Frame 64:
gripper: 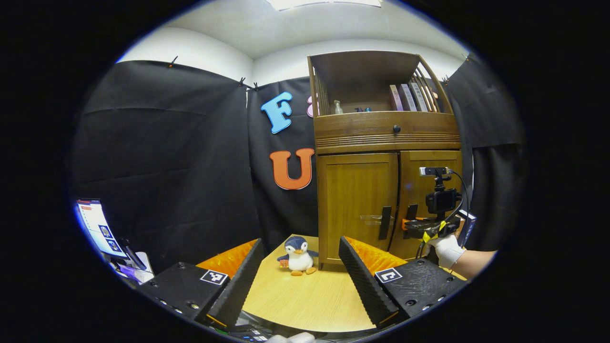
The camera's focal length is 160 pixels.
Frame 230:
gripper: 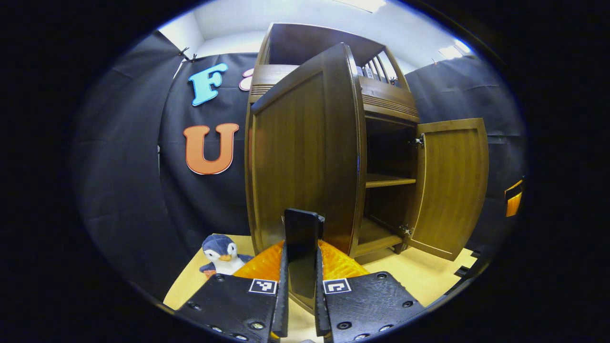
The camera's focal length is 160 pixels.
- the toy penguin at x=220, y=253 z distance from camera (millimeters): 296
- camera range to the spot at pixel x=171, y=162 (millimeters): 590
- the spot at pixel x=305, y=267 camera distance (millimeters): 110
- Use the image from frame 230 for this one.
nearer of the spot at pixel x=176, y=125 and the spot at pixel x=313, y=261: spot at pixel x=313, y=261
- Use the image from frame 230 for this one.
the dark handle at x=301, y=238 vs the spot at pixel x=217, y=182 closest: dark handle at x=301, y=238
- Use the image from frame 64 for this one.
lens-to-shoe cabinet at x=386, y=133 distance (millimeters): 411
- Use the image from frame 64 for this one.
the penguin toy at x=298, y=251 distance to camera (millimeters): 535
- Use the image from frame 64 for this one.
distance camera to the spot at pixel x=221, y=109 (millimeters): 805
